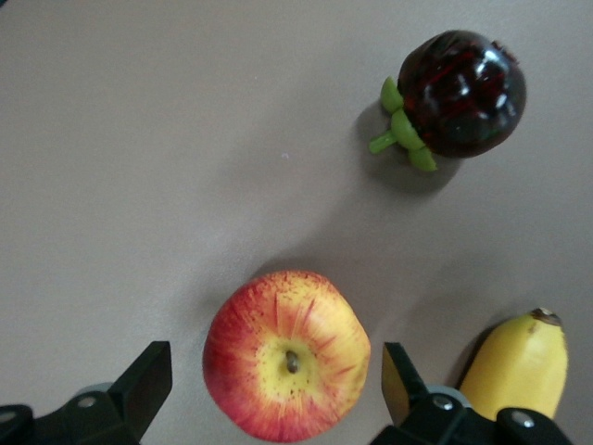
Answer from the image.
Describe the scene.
A red and yellow apple, a yellow banana and a dark, glossy round fruit with green leaves at its stem lie on a plain grey surface. The black jaws of a gripper reach in from the bottom edge, with the apple between them and the banana partly hidden behind the right one.

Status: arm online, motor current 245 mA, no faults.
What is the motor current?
The motor current is 245 mA.

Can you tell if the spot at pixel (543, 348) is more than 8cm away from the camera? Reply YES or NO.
YES

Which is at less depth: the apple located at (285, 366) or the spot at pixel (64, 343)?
the apple located at (285, 366)

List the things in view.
Apple, banana, dark round fruit, gripper jaws

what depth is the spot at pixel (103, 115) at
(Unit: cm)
approximately 21.1cm

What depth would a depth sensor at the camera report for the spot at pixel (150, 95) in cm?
approximately 21.1cm

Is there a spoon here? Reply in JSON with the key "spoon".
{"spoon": false}

